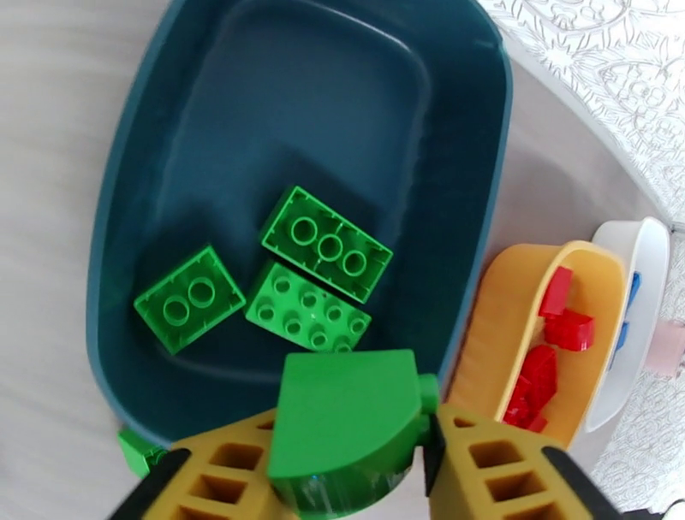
What is the depth value of the spot at column 610, row 46?
A: 9.7 centimeters
B: 86.2 centimeters
C: 20.1 centimeters
D: 41.6 centimeters
=> C
Which is further off, the spot at column 68, row 282 or the spot at column 478, row 334?
A: the spot at column 478, row 334
B: the spot at column 68, row 282
=> A
What depth would a depth sensor at the camera report for the spot at column 199, row 418?
A: 9.6 centimeters
B: 14.2 centimeters
C: 21.0 centimeters
=> B
Please compare the spot at column 614, row 62 and the spot at column 369, row 271 and say which is nearer to the camera.
A: the spot at column 369, row 271
B: the spot at column 614, row 62
=> A
How much is the distance from the spot at column 478, row 334 to the spot at column 614, row 62?
A: 27.6 centimeters
B: 40.1 centimeters
=> A
